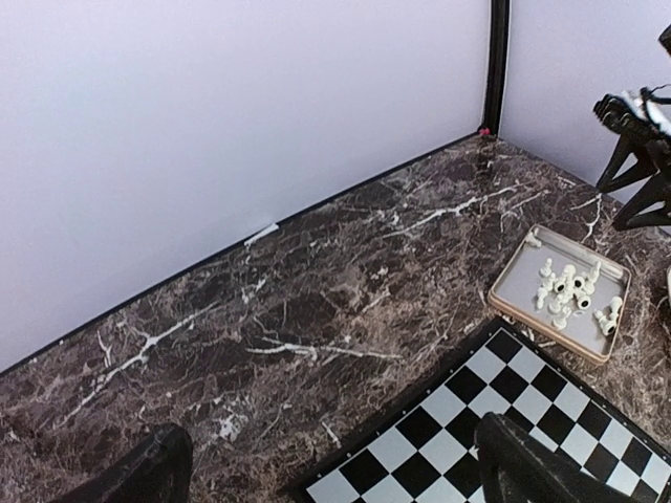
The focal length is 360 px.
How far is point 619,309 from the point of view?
1.121 ft

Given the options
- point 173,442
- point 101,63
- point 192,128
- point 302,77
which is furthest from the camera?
point 302,77

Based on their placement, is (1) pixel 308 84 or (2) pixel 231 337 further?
(1) pixel 308 84

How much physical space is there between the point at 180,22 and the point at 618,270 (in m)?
0.647

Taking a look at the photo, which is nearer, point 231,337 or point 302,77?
point 231,337

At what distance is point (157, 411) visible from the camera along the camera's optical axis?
338 millimetres

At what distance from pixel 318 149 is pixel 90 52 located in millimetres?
360

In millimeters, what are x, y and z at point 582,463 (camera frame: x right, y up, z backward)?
(230, -189, -227)

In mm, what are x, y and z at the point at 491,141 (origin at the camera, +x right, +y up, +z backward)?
(347, 233, -680)

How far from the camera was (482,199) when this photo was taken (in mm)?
540

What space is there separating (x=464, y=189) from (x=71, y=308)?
64.9 centimetres

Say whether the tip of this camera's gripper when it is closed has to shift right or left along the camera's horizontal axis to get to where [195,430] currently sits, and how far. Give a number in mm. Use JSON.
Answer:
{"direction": "left", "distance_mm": 136}

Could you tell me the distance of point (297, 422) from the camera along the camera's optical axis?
12.67 inches

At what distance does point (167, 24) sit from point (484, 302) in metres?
0.497

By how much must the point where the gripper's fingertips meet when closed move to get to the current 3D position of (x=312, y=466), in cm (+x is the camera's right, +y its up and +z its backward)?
(-1.4, -13.0, -18.1)

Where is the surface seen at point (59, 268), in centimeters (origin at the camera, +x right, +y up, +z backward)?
(-36.6, -2.2, -40.0)

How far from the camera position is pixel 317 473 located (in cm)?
26.8

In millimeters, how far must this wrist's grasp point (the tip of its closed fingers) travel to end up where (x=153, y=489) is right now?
51

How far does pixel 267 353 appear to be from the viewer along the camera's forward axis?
38.4 centimetres

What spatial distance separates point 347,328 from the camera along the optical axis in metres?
0.398

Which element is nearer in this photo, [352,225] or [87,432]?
[87,432]

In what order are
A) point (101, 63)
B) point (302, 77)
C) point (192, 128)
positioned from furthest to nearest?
point (302, 77) → point (192, 128) → point (101, 63)

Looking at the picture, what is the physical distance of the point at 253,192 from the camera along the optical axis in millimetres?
526

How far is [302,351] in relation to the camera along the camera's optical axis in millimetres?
382

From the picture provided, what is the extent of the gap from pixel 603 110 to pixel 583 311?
250mm

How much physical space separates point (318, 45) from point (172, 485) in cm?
51.7

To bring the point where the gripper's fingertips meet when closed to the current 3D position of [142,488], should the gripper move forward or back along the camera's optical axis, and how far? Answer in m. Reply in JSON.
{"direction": "back", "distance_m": 0.033}
